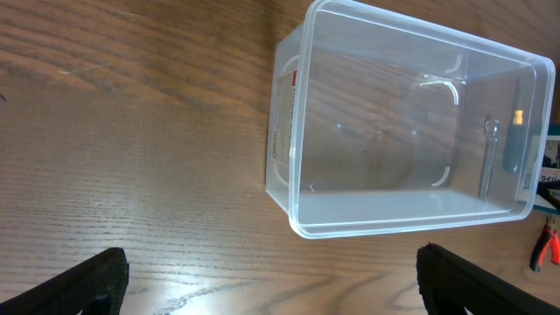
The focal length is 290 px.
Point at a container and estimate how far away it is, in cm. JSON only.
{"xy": [411, 101], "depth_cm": 37.3}
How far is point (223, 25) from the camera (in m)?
0.273
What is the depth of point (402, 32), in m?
0.249
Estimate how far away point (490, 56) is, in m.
0.301
